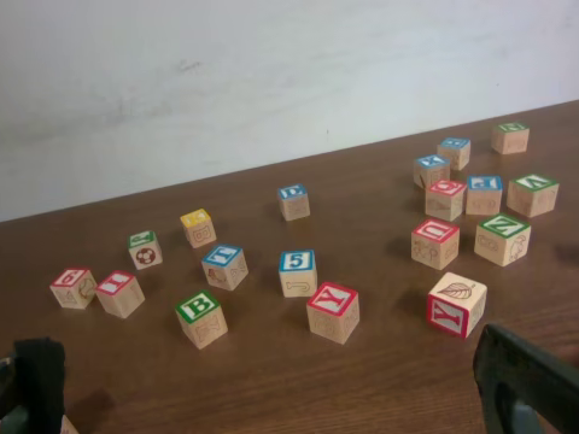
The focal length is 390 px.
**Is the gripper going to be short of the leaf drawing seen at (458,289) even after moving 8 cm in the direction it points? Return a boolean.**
True

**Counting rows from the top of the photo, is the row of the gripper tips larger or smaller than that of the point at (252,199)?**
The row number is larger for the gripper tips.

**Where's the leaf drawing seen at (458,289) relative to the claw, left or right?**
Looks like right.

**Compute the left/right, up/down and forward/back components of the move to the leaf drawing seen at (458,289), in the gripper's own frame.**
Move the gripper 14.7 cm to the right, 10.0 cm down and 16.1 cm forward.

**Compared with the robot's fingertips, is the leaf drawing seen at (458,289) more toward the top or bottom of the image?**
The leaf drawing seen at (458,289) is nearer the top of the image than the robot's fingertips.

